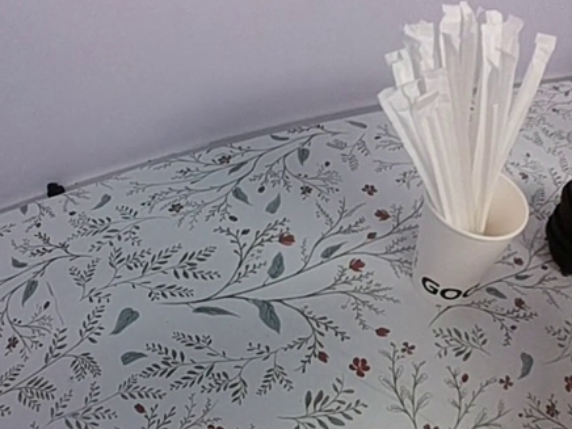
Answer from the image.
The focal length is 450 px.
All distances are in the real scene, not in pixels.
Distance (the spot at pixel 349,20, the spot at pixel 537,130): 32.0 cm.
the spot at pixel 349,20 z distance from camera: 52.9 cm.
the spot at pixel 202,270-the spot at pixel 147,143 closer to camera: The spot at pixel 202,270.
